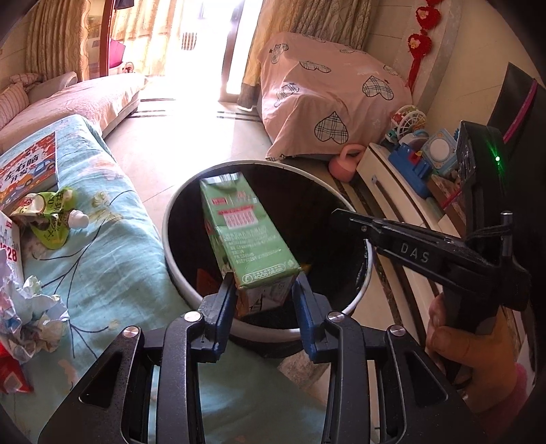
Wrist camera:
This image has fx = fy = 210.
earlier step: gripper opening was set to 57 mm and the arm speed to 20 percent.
1. Check: the green milk carton at pixel (246,239) nearer than 0.06 metres to camera?
no
2. For this image, is the point at (324,158) less than 0.51 metres away from the camera?
no
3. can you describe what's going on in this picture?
a black gripper is reaching over a round dark bin with a green and white carton in it, next to a bed or table covered in light blue patterned fabric. a hand holds a black handle on the right, and various small items sit on the left. behind it there's a bright doorway or window with curtains and something draped in a pink cloth.
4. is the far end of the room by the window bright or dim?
very bright, nearly washed out
5. Give me the range from the camera to the open black bin at pixel (191,290). (in m)
0.131 metres
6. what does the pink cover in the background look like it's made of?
fabric
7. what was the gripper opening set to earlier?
57 mm
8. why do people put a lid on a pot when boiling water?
it traps the heat so the water boils faster.
9. I'm checking: the blue cloth at pixel (113,260) further than 0.3 metres from the camera?
no
